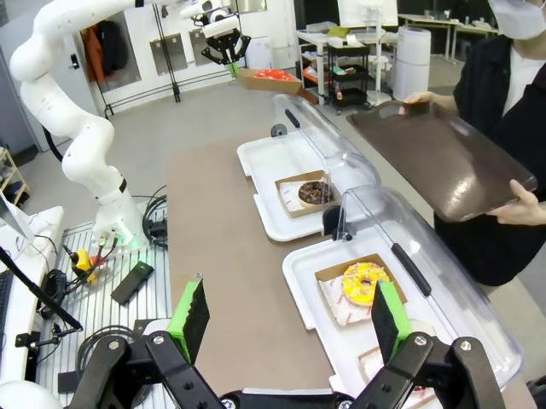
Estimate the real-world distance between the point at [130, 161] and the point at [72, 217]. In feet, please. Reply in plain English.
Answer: The Euclidean distance from the point at [130, 161] to the point at [72, 217] measures 2.7ft.
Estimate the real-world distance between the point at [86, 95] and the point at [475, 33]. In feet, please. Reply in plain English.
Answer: The Euclidean distance from the point at [86, 95] to the point at [475, 33] measures 22.2ft.
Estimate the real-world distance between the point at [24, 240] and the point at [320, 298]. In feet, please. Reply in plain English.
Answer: The Euclidean distance from the point at [24, 240] to the point at [320, 298] measures 3.7ft.
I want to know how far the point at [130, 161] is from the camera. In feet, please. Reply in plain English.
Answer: In camera coordinates, the point at [130, 161] has a depth of 9.2ft.
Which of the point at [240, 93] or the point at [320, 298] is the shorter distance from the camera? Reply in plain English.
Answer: The point at [240, 93] and the point at [320, 298] differ in depth, and the closer of them is the point at [320, 298].
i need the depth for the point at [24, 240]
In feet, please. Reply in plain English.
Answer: The point at [24, 240] has a depth from the camera of 3.0ft.
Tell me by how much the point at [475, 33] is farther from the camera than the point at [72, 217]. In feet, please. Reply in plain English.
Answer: Along the optical axis, the point at [475, 33] is offset behind the point at [72, 217] by 7.0ft.
